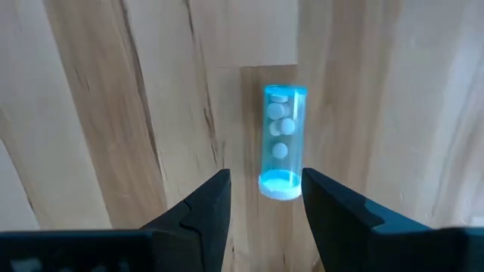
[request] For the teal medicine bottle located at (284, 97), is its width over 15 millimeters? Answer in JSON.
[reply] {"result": true}
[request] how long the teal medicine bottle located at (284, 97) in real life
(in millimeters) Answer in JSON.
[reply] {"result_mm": 64}
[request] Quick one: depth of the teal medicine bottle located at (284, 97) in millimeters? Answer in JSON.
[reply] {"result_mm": 132}
